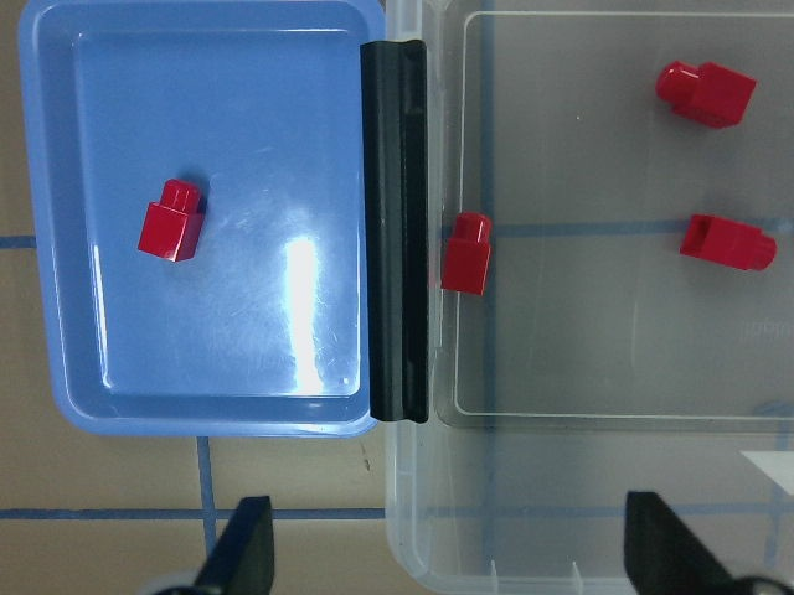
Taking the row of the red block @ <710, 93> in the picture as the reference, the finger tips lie below it.
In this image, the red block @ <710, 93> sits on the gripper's right.
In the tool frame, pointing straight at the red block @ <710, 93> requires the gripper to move up.
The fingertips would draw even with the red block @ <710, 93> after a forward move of 0.249 m.
